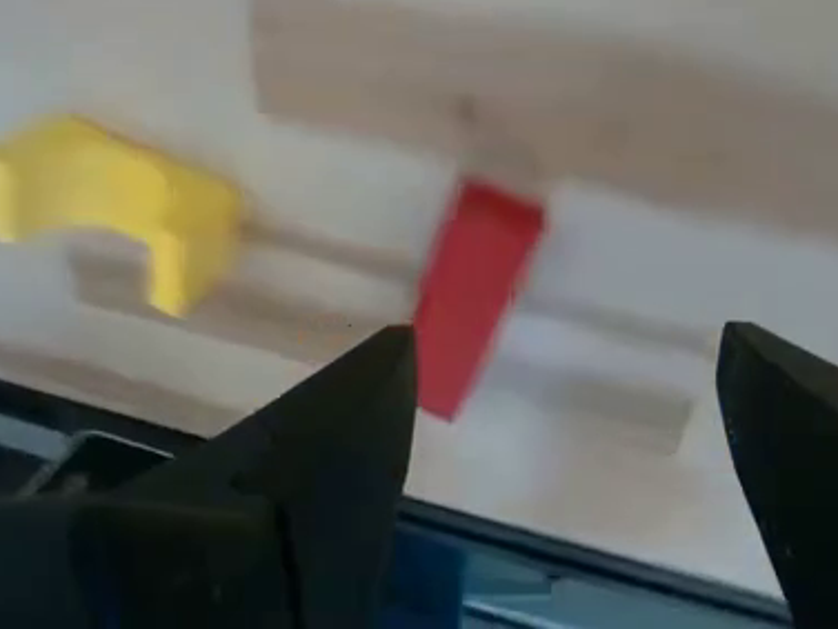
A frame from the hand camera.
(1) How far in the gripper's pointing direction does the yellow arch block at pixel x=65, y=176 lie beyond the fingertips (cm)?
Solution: 10.0 centimetres.
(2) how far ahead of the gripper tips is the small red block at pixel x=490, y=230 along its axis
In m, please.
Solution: 0.078 metres.
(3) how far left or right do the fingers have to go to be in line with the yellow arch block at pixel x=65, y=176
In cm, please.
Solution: Left: 13.5 centimetres.
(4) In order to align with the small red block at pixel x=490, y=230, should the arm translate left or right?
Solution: Left.
